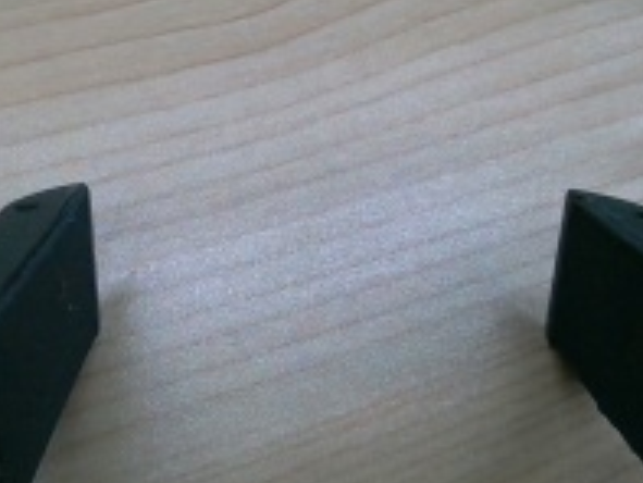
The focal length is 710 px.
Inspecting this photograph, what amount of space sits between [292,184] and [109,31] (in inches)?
1.89

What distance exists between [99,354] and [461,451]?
0.182 ft

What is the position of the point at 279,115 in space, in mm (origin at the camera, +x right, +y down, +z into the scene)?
(-8, -23, 127)

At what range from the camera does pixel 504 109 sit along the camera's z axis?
132 mm

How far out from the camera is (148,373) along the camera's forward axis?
0.11 meters

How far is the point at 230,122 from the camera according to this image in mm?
126

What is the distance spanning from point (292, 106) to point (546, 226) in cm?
4.9

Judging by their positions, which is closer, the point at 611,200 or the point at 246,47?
the point at 611,200

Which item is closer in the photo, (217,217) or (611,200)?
(611,200)

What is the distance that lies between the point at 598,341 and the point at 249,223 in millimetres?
56

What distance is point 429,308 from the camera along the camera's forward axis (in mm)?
115

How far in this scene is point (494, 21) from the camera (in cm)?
14.1

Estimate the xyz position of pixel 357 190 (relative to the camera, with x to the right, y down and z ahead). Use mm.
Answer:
(6, -9, 122)

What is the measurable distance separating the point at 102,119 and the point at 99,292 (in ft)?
0.11

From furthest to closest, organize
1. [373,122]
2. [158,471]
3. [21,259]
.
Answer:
[373,122]
[158,471]
[21,259]

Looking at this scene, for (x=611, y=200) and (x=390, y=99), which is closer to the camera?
(x=611, y=200)

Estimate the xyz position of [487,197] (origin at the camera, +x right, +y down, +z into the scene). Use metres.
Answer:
(0.028, -0.008, 0.124)

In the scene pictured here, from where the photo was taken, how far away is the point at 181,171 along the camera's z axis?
121mm

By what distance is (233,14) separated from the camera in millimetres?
136

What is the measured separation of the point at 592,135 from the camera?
13.1cm

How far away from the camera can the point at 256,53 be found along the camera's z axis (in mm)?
132

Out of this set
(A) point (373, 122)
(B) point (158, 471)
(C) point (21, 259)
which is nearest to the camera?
(C) point (21, 259)
